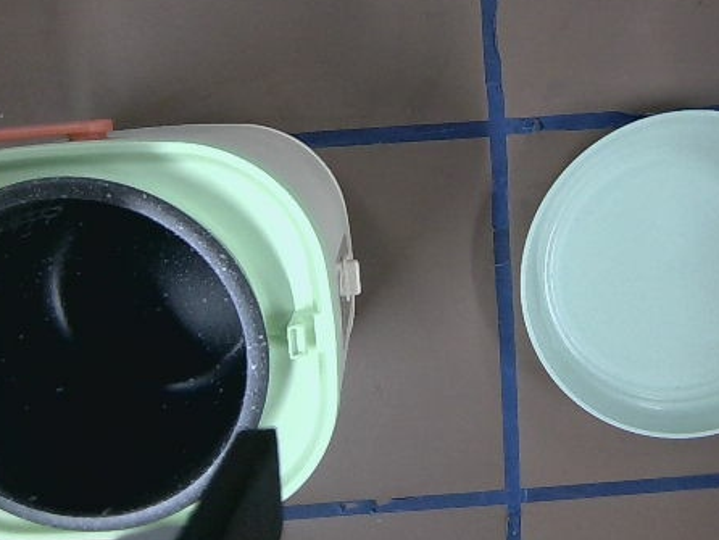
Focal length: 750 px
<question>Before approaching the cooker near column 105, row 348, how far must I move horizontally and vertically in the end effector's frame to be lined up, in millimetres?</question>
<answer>Move the gripper 189 millimetres to the left and 55 millimetres down.</answer>
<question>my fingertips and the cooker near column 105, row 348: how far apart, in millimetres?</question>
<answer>Around 296 millimetres, I'd say.</answer>
